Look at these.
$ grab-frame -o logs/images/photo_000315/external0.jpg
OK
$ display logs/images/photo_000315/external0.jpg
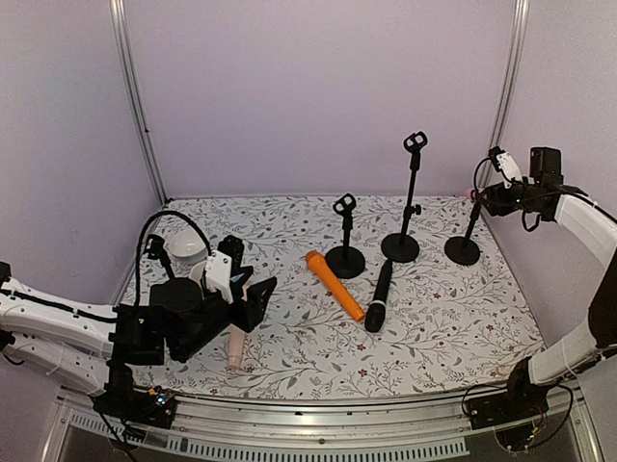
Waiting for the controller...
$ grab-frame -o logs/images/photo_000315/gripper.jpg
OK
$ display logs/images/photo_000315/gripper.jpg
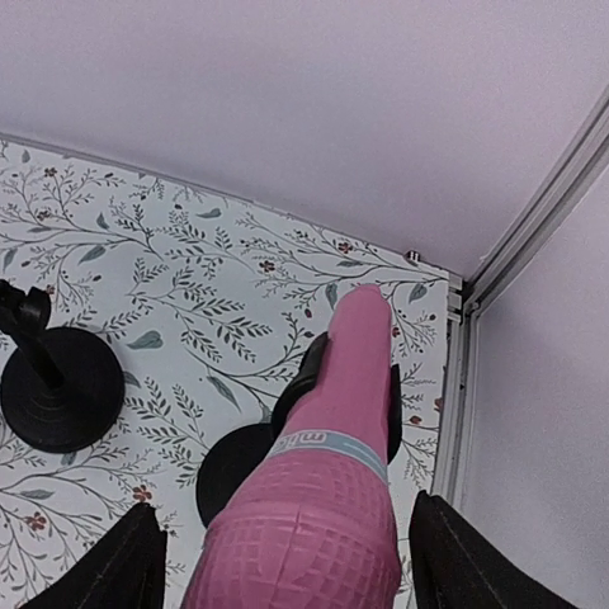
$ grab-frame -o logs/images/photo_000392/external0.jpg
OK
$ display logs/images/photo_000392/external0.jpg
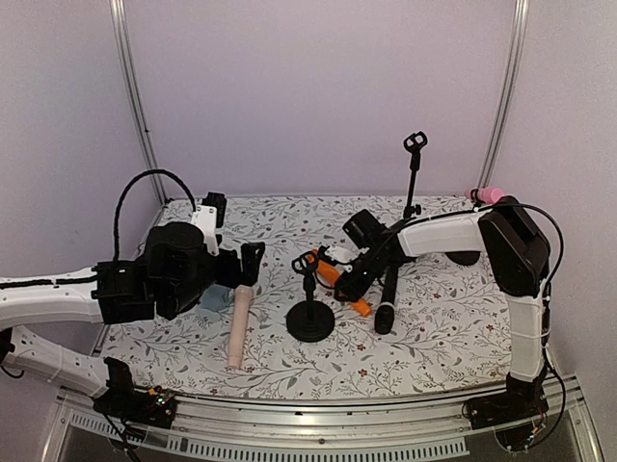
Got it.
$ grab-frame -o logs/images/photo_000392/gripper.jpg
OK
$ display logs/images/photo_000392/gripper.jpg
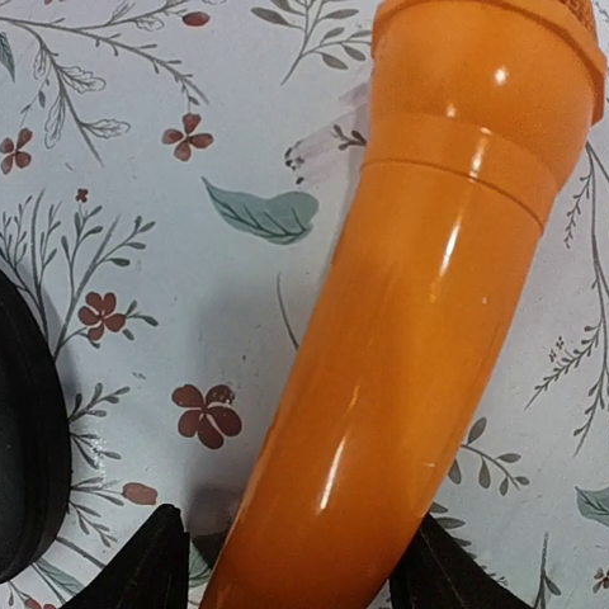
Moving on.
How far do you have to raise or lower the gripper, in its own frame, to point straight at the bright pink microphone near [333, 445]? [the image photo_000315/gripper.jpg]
Up by 0.6 inches
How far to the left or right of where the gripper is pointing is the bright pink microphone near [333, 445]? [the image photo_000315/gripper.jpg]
Right by 0.4 inches
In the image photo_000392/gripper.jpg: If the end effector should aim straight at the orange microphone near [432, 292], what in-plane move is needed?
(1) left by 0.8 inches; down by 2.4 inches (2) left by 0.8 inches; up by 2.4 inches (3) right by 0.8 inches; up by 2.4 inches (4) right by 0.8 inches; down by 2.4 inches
3
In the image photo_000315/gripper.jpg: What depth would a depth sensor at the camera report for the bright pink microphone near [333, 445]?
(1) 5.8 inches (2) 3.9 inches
2
